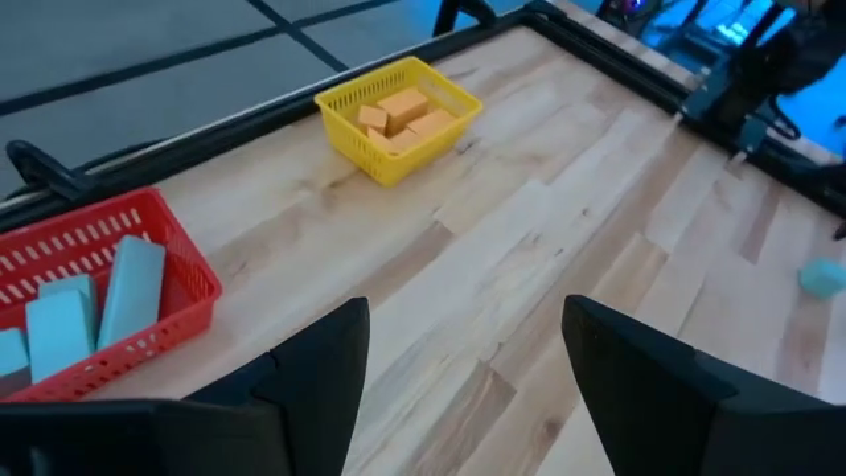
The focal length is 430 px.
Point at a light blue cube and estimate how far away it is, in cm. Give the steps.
Pixel: (824, 273)
Edges: (822, 259), (822, 298)
Size in pixels = 298 - 259 = 39 px
True size ≈ 4.5 cm
Distance from the camera = focal length · true size / size in pixels = 430 · 4.5 / 39 = 49.6 cm
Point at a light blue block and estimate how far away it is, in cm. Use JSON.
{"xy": [130, 311], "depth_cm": 29.3}
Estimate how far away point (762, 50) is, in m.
0.57
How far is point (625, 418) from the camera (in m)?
0.08
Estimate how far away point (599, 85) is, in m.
0.69
